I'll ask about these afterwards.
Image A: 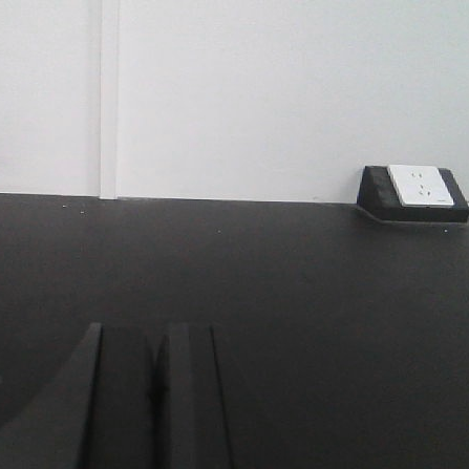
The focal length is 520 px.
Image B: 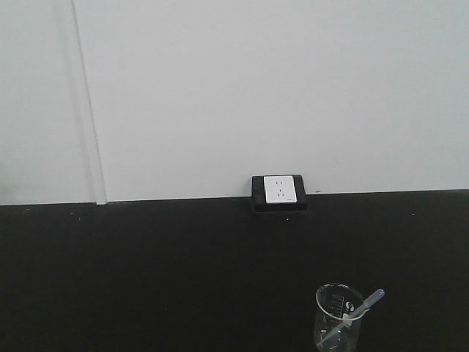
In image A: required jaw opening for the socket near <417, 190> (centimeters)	8.9
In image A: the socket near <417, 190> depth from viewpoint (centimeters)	83.5
